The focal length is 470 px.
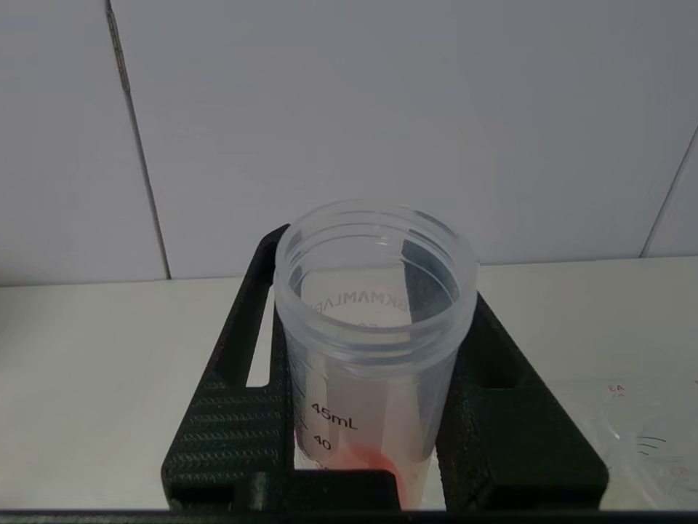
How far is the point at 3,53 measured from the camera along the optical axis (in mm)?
266

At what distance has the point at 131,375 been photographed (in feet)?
0.96

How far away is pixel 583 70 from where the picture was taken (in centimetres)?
32.4

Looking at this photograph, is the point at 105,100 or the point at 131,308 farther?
the point at 131,308

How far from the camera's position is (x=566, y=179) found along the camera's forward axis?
1.211ft

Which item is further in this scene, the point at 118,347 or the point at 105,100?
the point at 118,347

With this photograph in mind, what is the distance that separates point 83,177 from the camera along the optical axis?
0.32 m

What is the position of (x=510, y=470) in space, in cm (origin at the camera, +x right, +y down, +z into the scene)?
(2.2, 2.8, 6.5)

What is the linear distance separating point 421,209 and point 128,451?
10.11 inches

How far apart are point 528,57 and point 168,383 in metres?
0.31

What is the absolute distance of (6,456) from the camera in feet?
0.80

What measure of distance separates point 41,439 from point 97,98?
0.689ft

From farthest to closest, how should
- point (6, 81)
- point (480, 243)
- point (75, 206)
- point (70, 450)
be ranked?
1. point (480, 243)
2. point (75, 206)
3. point (6, 81)
4. point (70, 450)

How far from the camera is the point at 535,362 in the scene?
1.044ft

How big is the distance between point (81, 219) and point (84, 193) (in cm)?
2.2

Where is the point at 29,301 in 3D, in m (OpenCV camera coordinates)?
(-0.250, 0.031, 0.347)

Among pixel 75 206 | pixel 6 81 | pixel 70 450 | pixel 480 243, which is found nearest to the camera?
pixel 70 450

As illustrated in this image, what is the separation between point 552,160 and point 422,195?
99 mm

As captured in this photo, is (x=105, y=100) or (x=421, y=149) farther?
(x=421, y=149)

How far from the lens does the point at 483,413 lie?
7.4 centimetres

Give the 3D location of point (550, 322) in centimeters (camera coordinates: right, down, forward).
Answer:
(14.4, 4.4, 35.0)

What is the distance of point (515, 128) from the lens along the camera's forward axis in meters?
0.34

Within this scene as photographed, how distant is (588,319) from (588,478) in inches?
12.70
